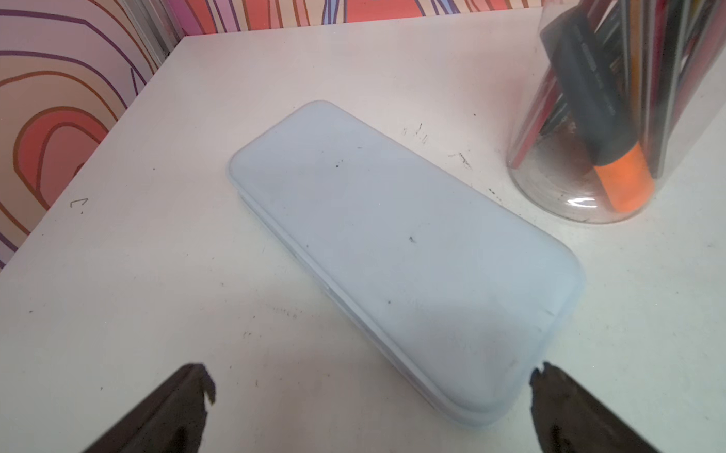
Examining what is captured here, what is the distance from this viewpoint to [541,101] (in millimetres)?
187

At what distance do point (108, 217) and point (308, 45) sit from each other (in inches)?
9.50

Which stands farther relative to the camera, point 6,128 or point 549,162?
point 6,128

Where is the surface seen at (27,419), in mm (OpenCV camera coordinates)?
(-167, 89, 184)

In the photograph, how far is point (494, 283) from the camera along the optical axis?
0.516ft

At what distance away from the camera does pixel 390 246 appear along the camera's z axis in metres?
0.175

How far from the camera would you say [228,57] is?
0.363 metres

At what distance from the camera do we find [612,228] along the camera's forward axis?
197 millimetres

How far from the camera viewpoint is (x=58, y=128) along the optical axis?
0.312 meters

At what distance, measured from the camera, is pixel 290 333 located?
0.189 meters

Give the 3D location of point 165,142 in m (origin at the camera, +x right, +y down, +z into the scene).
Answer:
(-0.170, -0.069, 0.294)

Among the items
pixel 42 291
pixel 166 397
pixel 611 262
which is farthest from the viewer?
pixel 42 291

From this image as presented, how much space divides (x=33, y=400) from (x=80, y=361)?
24 millimetres

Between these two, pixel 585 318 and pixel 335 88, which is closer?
pixel 585 318

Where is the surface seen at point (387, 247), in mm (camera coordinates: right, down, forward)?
(13, 9, 174)

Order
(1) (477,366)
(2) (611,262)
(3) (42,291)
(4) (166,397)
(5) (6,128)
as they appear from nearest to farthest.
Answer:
(4) (166,397) → (1) (477,366) → (2) (611,262) → (3) (42,291) → (5) (6,128)

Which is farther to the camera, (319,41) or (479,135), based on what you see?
(319,41)

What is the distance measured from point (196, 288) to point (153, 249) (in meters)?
0.049

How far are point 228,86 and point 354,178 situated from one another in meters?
0.209

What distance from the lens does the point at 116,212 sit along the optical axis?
10.03 inches

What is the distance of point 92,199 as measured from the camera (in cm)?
26.6

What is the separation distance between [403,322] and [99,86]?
39.7 centimetres

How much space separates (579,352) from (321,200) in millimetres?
145
